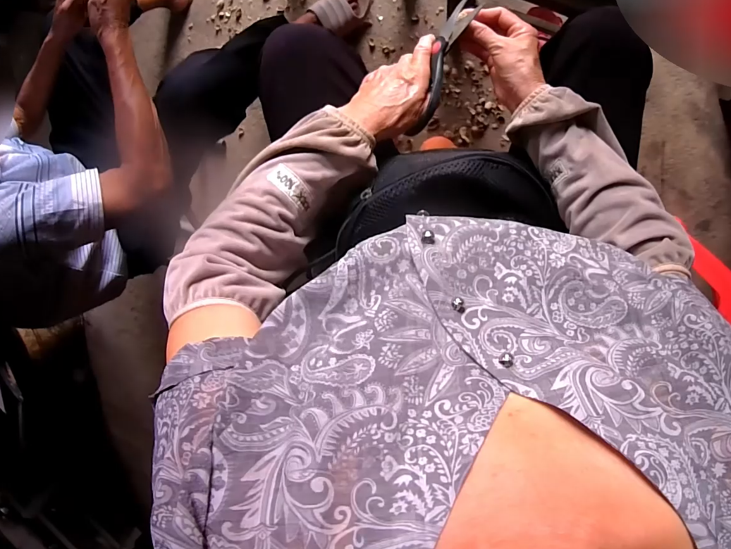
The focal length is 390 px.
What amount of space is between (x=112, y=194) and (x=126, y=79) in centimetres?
16.7

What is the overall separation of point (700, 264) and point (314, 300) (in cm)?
75.0

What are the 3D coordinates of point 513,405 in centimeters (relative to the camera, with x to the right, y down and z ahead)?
(7.7, 7.3, 19.3)

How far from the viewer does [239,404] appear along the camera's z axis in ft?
0.657

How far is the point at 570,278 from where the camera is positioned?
23.9cm

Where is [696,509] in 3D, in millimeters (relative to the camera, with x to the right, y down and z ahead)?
(143, 120, 108)

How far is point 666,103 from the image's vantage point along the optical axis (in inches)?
25.50

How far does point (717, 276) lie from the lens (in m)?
0.511

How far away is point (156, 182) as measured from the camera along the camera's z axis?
18.72 inches

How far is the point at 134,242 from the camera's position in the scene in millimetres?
626

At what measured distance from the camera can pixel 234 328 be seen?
0.303 meters

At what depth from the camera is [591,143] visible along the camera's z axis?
0.319 metres

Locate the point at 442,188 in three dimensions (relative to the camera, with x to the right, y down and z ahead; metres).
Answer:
(0.071, -0.080, 0.352)

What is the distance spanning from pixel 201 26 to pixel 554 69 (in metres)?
0.931

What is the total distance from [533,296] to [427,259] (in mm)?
76

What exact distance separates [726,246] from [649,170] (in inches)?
13.64

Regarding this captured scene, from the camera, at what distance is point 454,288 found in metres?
0.253

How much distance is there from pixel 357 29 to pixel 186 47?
49.9 centimetres
